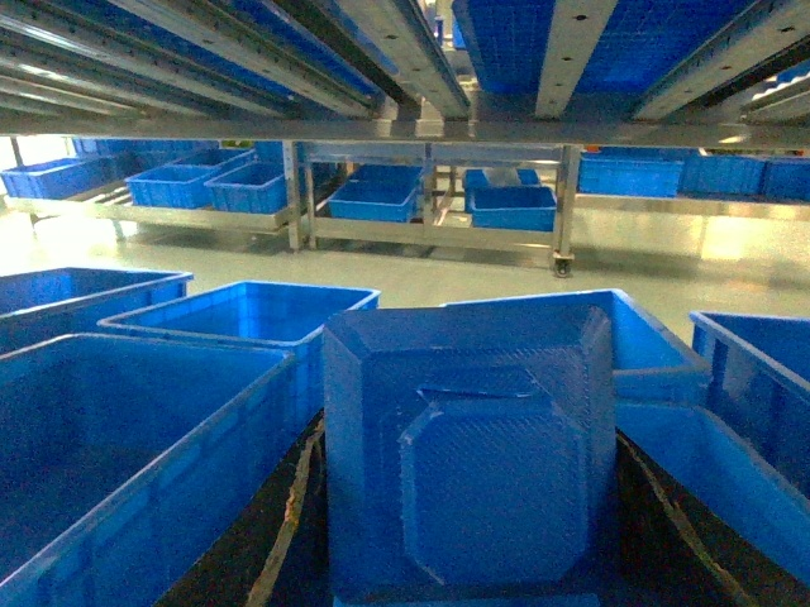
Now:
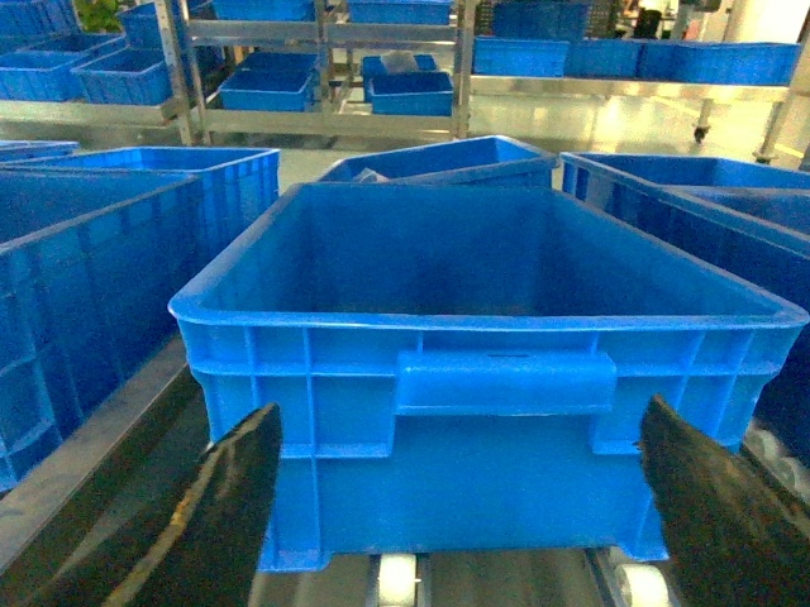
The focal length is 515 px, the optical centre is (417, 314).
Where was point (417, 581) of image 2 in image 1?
out of view
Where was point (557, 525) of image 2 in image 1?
out of view
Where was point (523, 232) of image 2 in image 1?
[662, 456]
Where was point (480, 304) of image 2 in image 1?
hidden
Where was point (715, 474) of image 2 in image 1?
on the gripper
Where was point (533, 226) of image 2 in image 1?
[676, 452]
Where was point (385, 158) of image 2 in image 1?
[489, 307]
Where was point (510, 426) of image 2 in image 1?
out of view
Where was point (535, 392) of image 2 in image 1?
out of view
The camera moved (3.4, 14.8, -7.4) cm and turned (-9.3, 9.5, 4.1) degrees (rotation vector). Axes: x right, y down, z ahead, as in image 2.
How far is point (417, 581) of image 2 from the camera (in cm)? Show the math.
Same point in image 1: out of view, so can't triangulate
Estimated depth ~ 31.1 cm
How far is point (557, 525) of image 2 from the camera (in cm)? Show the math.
Same point in image 1: out of view, so can't triangulate
Estimated depth ~ 31.3 cm
